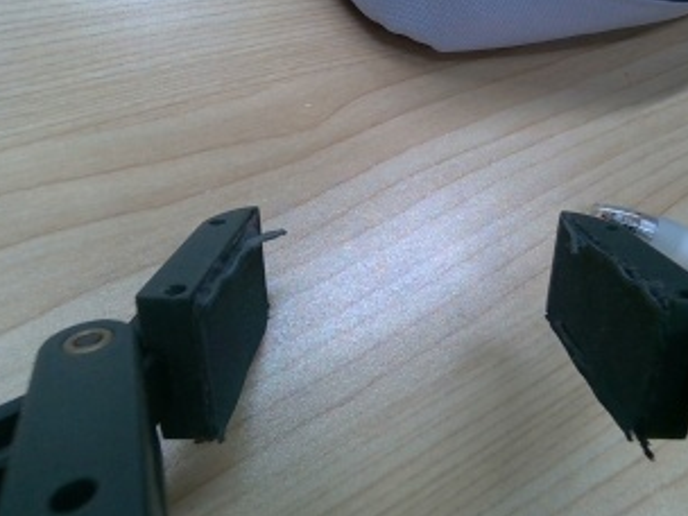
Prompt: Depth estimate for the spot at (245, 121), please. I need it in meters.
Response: 0.132

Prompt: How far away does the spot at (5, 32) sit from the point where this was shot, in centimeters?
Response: 13.3

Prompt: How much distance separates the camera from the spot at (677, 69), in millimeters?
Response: 179

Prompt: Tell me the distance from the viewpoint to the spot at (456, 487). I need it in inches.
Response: 3.8

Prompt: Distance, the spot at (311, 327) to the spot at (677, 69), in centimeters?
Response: 17.7

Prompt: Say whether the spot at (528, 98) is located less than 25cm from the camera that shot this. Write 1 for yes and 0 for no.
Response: 1

